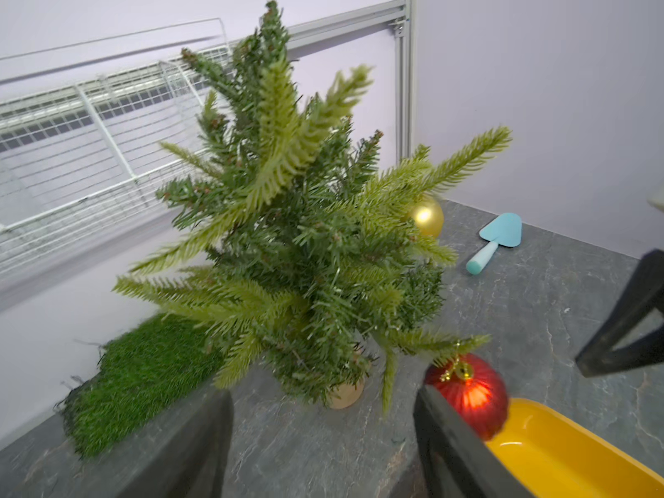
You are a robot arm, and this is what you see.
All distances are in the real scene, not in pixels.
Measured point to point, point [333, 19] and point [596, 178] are 56.3 cm apart.
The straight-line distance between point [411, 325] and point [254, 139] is 18.8 cm.
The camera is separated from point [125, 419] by 38.1 cm.
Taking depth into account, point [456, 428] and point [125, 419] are 48.2 cm apart.
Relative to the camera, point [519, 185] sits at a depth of 64.4 cm.
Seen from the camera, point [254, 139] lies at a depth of 19.9 cm.
